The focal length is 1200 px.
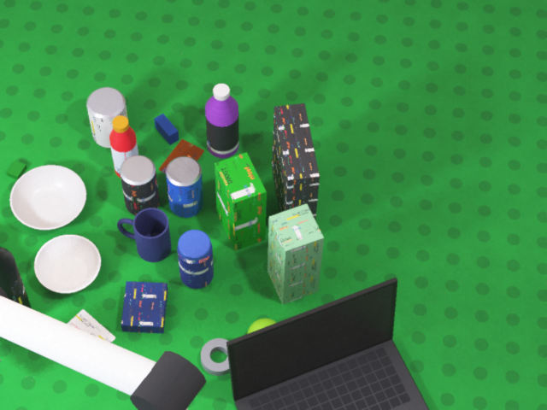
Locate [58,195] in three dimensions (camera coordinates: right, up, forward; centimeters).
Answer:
(-41.6, 1.9, 232.3)

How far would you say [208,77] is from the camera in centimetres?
248.2

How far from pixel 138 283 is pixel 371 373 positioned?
0.455 m

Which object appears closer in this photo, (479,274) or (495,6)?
(479,274)

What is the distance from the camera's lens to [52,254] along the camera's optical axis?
224.3cm

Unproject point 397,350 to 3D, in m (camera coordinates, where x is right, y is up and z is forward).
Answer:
(0.224, -0.262, 2.157)

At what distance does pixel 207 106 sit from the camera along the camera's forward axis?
2.277m

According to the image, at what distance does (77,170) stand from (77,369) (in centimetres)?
78.5

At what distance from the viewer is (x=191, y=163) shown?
2225 mm

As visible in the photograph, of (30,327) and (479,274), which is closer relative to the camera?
(30,327)

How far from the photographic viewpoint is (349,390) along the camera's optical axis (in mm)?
2115

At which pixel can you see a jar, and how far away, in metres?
(196,259), 2.128 metres

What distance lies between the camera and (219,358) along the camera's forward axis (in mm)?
2155

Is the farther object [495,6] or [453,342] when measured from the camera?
[495,6]

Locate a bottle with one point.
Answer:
(122, 142)

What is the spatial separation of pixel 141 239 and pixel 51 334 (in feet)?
1.784

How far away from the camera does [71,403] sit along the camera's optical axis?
2.106 meters

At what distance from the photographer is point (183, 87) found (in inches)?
97.12

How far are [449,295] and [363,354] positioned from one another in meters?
0.208
